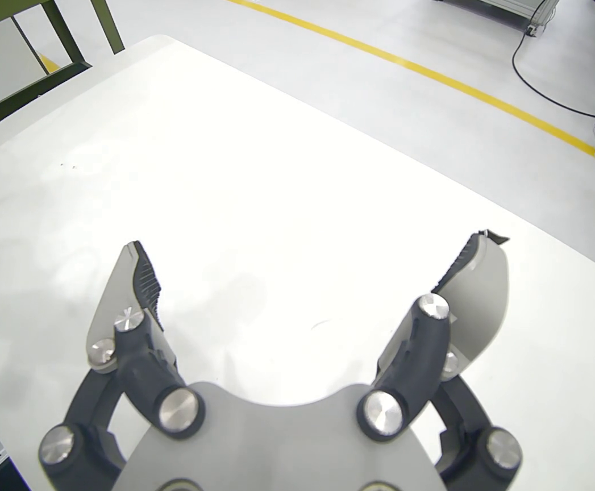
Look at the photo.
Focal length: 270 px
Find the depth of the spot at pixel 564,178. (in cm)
About 128.4 cm

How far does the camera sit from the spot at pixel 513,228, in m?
About 0.384 m

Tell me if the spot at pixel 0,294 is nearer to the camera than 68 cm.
Yes

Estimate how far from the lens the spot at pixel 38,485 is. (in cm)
About 23.8 cm

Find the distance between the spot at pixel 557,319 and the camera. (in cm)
About 33.2 cm

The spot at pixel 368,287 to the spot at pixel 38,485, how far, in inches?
About 15.3 in

